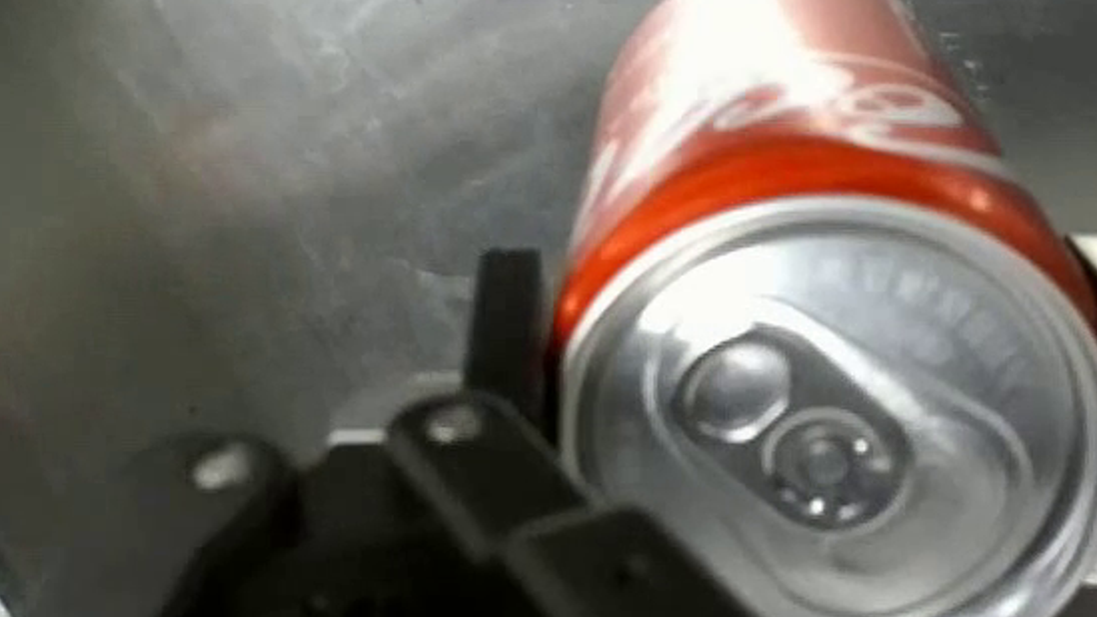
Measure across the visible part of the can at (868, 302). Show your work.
Physical size ≈ 5.1 cm
Opposite edges: (557, 324), (1087, 288)
Apparent size = sqrt((1087 - 557)^2 + (324 - 288)^2) = 531 px
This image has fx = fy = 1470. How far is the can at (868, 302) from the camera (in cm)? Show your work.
Depth = focal length * physical size / apparent size = 1470 * 5.1 / 531 = 14.1 cm
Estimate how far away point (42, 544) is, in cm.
27.2
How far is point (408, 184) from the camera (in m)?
0.356
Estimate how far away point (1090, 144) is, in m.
0.324
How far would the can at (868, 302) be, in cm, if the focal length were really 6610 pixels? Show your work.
Depth = focal length * physical size / apparent size = 6610 * 5.1 / 531 = 63.5 cm
